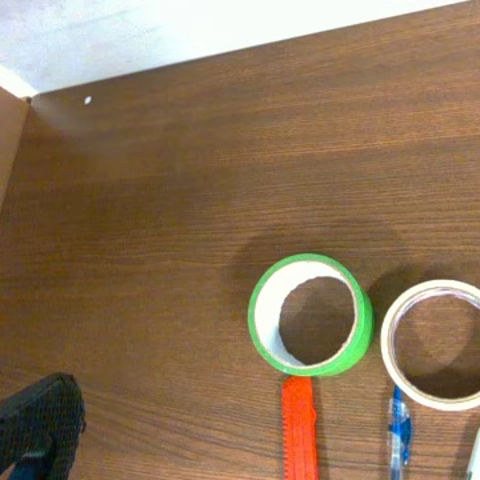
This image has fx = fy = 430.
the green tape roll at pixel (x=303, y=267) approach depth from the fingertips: 23.2 cm.
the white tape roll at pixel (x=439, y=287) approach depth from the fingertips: 20.5 cm.
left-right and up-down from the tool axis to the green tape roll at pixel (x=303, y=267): Right 0.6 cm; down 10.0 cm.
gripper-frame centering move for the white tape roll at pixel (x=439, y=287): Right 10.8 cm; down 10.1 cm.
